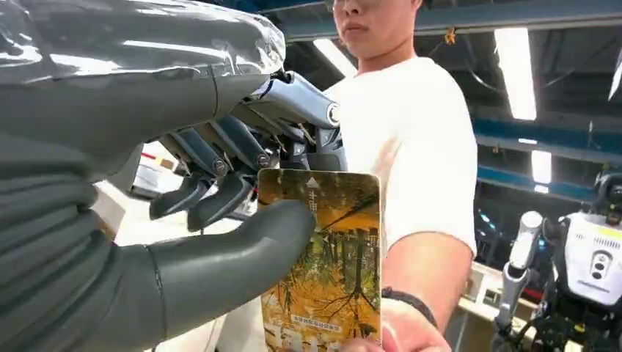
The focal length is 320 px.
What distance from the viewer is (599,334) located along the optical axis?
1.362m

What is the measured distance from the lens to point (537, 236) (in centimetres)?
152.1

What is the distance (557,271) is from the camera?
1441mm
